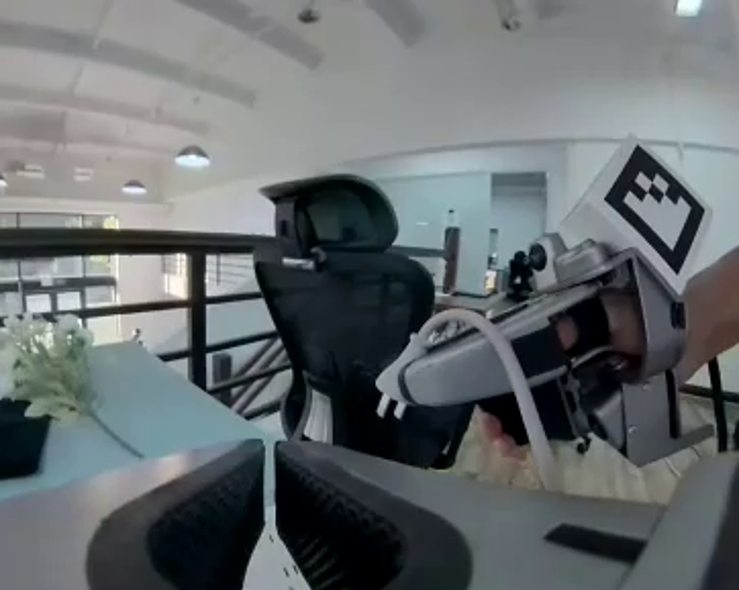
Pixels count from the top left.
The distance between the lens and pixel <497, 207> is 4.9 m.
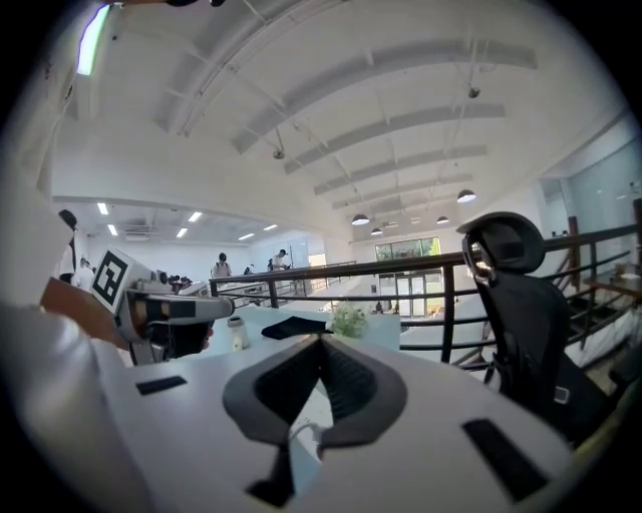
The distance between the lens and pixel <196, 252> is 4.6 m.
